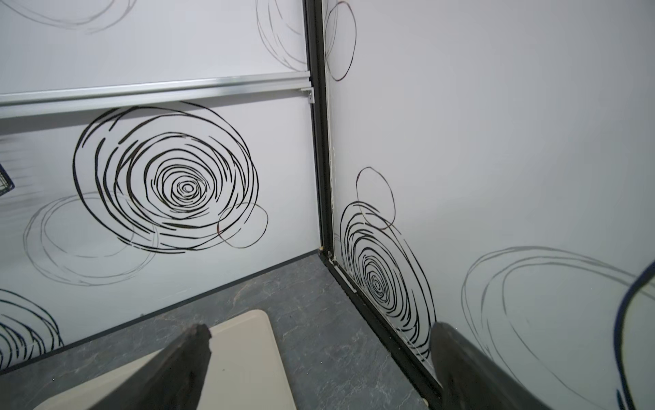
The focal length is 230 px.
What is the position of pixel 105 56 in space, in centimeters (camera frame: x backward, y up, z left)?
(-36.5, 22.0, 34.3)

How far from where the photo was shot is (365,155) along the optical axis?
43.2 centimetres

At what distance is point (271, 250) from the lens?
623 millimetres

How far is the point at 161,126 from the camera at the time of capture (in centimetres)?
43.5

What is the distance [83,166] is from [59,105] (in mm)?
106

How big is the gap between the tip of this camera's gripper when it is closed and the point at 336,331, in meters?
0.384

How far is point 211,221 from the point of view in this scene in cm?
53.5

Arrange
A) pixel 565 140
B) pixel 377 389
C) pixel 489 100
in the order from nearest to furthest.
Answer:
pixel 565 140, pixel 489 100, pixel 377 389

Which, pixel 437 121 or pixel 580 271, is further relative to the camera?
pixel 437 121

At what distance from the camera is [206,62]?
1.386ft

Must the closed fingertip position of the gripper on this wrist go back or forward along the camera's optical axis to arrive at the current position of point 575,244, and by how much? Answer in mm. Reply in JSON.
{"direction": "forward", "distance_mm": 94}

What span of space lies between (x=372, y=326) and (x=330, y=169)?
342 mm

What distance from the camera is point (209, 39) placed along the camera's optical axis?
0.414 meters

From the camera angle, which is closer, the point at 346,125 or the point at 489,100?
the point at 489,100

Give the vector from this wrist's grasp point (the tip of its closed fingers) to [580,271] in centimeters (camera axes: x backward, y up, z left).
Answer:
(-9.5, -0.2, -21.8)

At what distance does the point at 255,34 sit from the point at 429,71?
34.5 centimetres

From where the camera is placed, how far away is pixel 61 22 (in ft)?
1.101

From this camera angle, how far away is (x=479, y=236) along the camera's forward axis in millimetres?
262

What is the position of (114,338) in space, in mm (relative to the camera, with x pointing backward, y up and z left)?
(-462, -256, 418)

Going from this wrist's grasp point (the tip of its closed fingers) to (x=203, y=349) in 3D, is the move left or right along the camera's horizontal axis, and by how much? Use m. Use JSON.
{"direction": "left", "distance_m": 0.044}

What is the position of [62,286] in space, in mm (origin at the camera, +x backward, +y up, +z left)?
(-456, -155, 515)

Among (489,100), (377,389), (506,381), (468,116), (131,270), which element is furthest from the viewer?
(131,270)

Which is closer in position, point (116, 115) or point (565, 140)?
point (565, 140)

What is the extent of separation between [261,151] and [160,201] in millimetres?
230

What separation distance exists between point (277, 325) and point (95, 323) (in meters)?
0.407

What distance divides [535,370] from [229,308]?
50.6 cm

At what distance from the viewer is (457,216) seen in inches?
11.14
